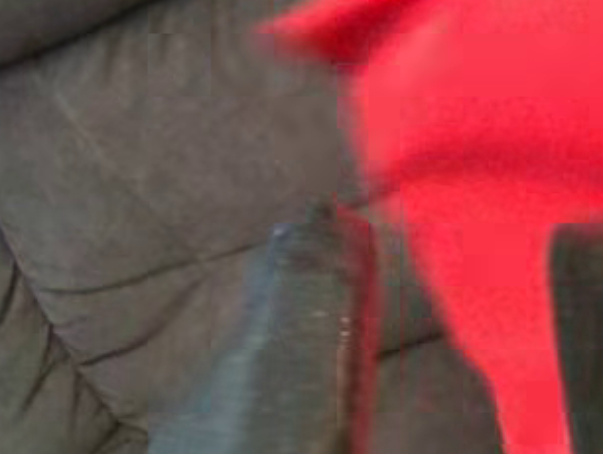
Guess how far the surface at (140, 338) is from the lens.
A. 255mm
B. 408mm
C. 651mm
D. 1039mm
C
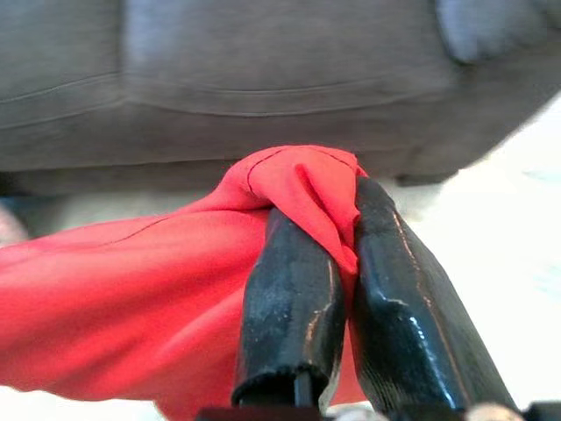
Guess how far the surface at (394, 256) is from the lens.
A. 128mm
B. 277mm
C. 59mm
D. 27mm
C
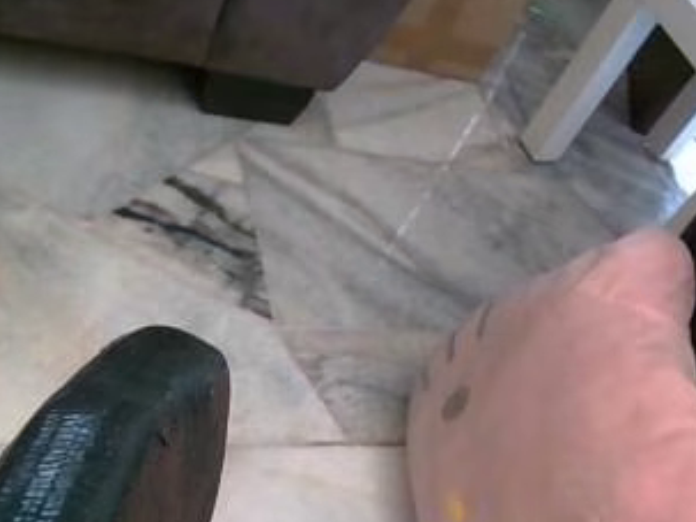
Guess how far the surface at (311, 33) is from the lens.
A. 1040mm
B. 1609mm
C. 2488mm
A
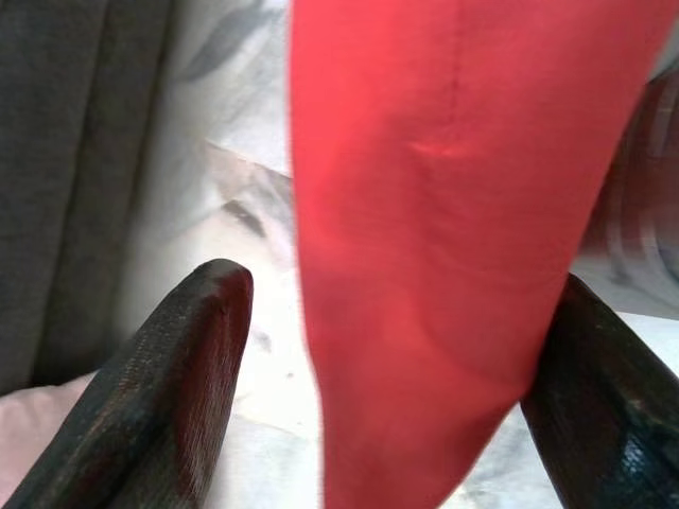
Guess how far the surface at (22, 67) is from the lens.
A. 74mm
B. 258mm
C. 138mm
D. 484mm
D
